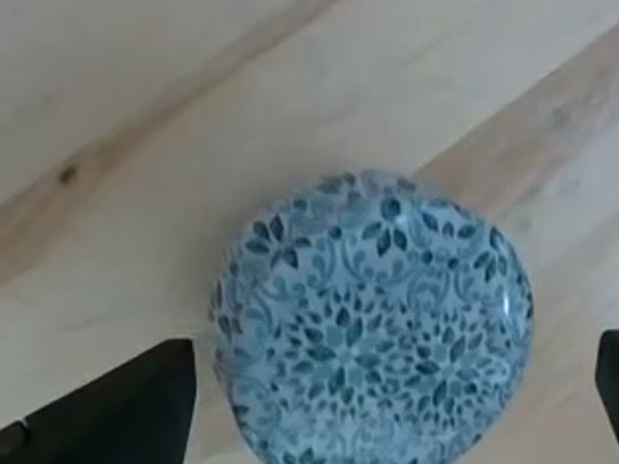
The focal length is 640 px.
**Question:** camera to the blue leaf-patterned tin at (371, 328) distance pls
A) 0.383 metres
B) 0.117 metres
C) 0.211 metres
D) 0.064 metres
**Answer:** B

**Question:** What depth would a depth sensor at the camera report for the spot at (540, 195)?
A) 0.162 metres
B) 0.343 metres
C) 0.725 metres
D) 1.530 metres
**Answer:** A

**Question:** What's the range from the camera to the spot at (475, 318)?
A) 0.070 metres
B) 0.040 metres
C) 0.121 metres
**Answer:** C

**Question:** the depth at the spot at (199, 121)?
A) 0.130 metres
B) 0.237 metres
**Answer:** A

